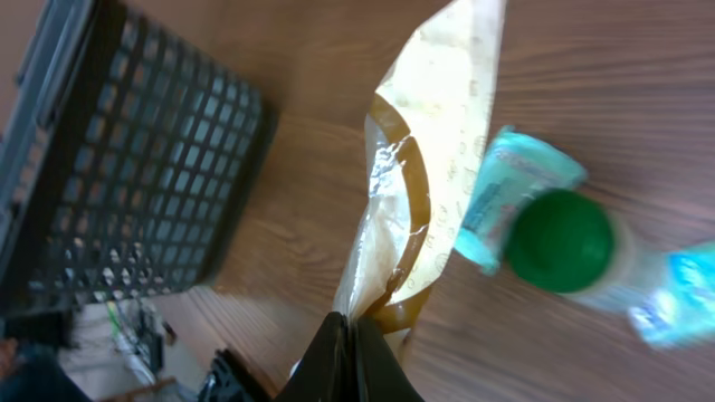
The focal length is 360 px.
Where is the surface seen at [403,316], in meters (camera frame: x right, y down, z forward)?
(0.014, 0.032, 0.100)

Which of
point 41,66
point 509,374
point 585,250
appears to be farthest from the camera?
point 41,66

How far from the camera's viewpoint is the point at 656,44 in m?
0.291

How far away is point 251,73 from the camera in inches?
26.51

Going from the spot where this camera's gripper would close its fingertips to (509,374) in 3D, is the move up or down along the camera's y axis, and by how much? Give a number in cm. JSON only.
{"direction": "down", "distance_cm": 11.4}

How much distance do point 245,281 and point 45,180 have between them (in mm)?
281

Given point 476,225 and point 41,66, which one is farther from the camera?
point 41,66

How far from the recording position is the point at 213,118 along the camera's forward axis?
490mm

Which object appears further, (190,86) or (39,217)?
(190,86)

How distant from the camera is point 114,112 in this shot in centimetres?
39.4

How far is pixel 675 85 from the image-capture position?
27.7 cm

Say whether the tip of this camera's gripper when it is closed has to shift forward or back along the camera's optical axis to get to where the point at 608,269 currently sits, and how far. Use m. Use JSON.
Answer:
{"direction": "forward", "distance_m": 0.117}

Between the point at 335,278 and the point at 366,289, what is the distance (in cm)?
35.6

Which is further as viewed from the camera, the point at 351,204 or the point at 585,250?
the point at 351,204

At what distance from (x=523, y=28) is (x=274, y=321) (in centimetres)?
46.1

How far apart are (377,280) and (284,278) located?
0.425 metres

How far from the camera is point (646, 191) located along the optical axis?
0.900 feet

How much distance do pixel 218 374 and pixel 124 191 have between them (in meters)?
0.293

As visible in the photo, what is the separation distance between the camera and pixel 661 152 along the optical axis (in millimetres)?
274

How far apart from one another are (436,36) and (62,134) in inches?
16.04

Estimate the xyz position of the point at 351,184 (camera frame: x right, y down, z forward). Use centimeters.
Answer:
(-0.4, -1.9, 46.2)

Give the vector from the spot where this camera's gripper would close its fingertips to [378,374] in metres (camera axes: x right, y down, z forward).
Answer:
(0.004, -0.005, -0.032)

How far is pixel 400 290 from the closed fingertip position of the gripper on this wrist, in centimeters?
1.7

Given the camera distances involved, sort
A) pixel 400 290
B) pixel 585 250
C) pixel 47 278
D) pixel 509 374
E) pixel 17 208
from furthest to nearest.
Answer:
pixel 47 278 → pixel 17 208 → pixel 509 374 → pixel 585 250 → pixel 400 290

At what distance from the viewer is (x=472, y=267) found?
34.5cm

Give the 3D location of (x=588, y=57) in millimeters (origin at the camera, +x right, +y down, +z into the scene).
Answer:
(208, -126, 319)

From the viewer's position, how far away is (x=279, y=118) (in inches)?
23.14
